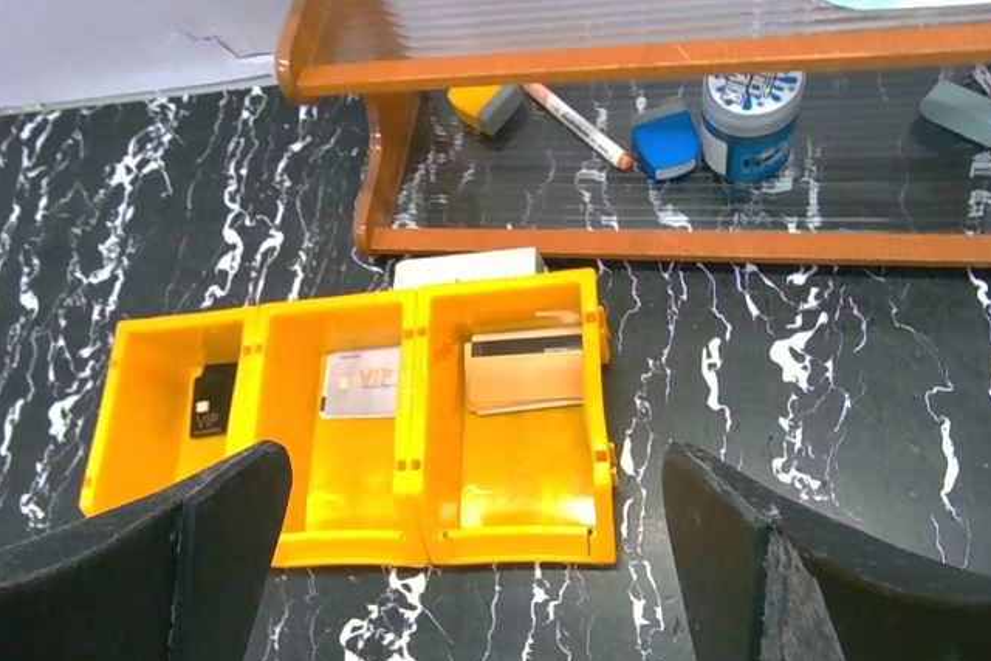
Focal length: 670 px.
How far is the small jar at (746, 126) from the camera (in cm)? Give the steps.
True span: about 5.9 cm
Opposite edges: (703, 126), (795, 126)
Span in pixels = 795 - 703 = 92 px
Distance = focal length * true span / span in pixels = 670 * 5.9 / 92 = 43.0 cm
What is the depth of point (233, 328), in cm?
49.3
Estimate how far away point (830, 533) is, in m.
0.090
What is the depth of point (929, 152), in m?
0.476
